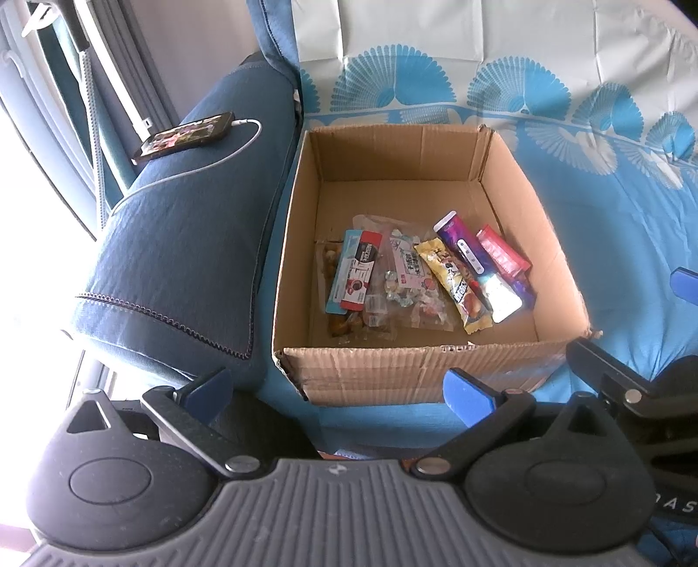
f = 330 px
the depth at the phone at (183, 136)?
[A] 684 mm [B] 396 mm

B

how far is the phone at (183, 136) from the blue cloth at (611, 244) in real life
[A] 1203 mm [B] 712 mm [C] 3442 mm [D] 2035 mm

B

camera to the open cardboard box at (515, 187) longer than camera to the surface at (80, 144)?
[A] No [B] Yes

A

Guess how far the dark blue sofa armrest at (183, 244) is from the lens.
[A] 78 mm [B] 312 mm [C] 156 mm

B

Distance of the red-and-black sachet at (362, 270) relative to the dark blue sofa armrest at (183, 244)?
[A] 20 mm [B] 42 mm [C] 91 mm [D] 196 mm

D

